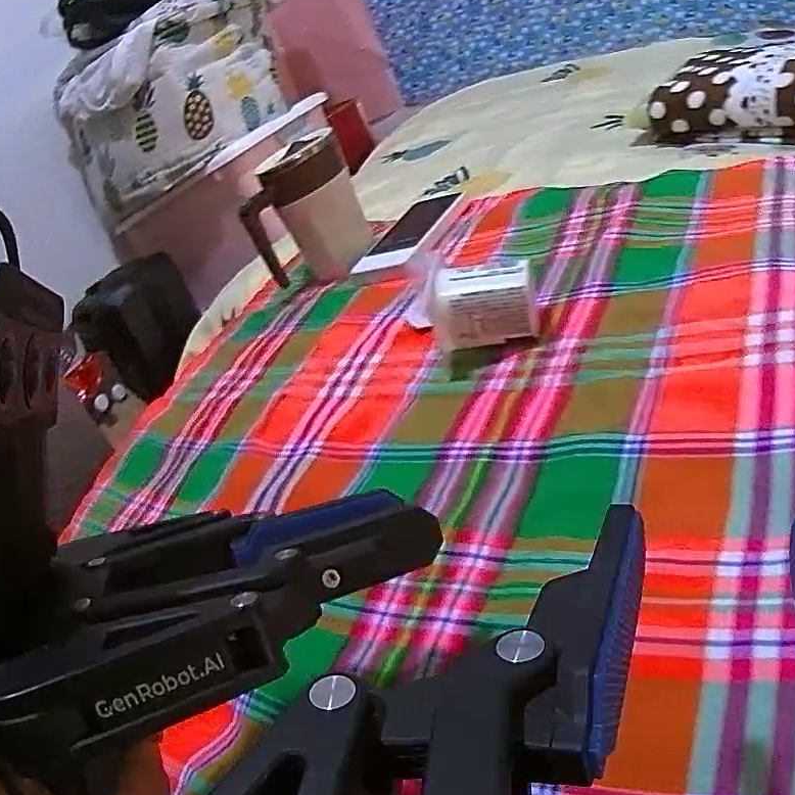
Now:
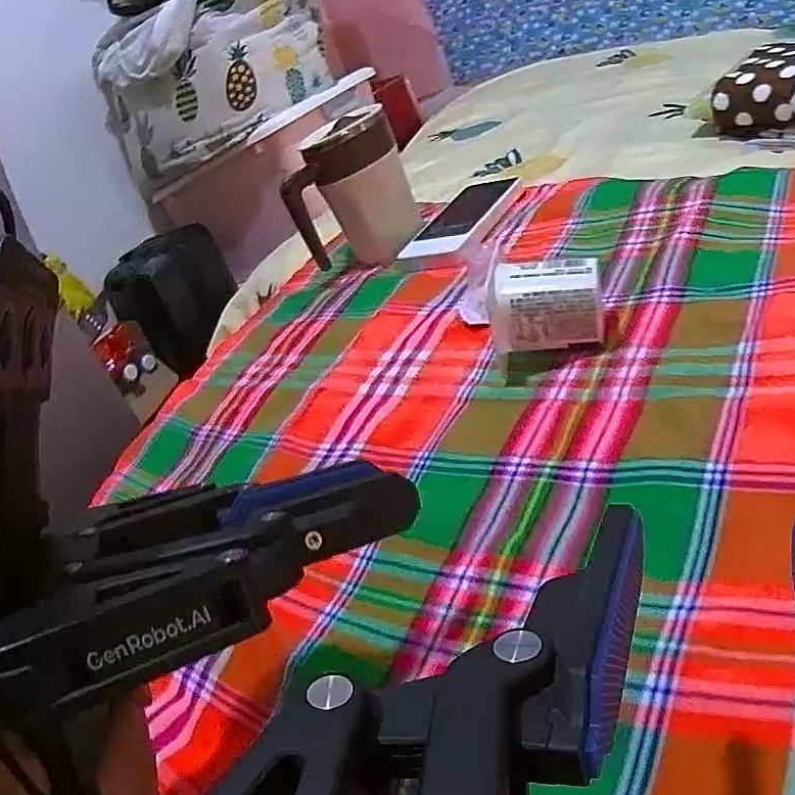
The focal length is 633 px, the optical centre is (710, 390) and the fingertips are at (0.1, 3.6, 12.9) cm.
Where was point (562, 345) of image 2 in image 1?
[499, 340]
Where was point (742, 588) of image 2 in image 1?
[659, 541]
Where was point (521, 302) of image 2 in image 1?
[460, 303]
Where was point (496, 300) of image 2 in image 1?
[437, 302]
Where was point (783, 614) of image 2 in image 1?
[694, 563]
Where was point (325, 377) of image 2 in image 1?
[287, 385]
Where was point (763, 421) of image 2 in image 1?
[680, 395]
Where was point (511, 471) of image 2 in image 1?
[454, 455]
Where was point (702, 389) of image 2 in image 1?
[625, 371]
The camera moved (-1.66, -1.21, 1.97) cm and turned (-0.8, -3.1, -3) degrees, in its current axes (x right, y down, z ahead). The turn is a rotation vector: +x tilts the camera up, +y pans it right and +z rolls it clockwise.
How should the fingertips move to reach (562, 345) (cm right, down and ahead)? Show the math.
Same point in image 1: (499, 340)
Lens distortion: too large to triangulate
Estimated depth ≈ 25.1 cm
Right of the camera = (x − centre x) × depth / focal length = (562 − 710) × 25.1 / 633 = -5.9 cm
Down from the camera = (y − centre y) × depth / focal length = (345 − 390) × 25.1 / 633 = -1.8 cm
From the fingertips = (right, down, depth) − fingertips = (-5.9, -1.8, 25.1) − (0.1, 3.6, 12.9) = (-6.0, -5.4, 12.2) cm
Between the fingers? no
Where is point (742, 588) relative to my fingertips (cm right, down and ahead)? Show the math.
Same point in image 1: (659, 541)
Lens distortion: small
With the camera's turn undone = (659, 541) rotated by (0.8, 3.1, 3) degrees = (686, 529)
Shift in y = 529 − 588 = -59 px
Pixels from centre = 529 − 390 = 139 px
Depth = (focal length × move down − pixels from centre × move ahead) / shift = (633 × (-1.21) − 139 × 1.97) / (-59) = (-765.93 − 273.83) / (-59) = -1039.76 / (-59) = 17.6 cm
Right of the camera ≈ 0.9 cm
Down from the camera ≈ 5.7 cm
From the fingertips = (right, down, depth) − fingertips = (0.9, 5.7, 17.6) − (0.1, 3.6, 12.9) = (0.8, 2.1, 4.7) cm
Between the fingers? no
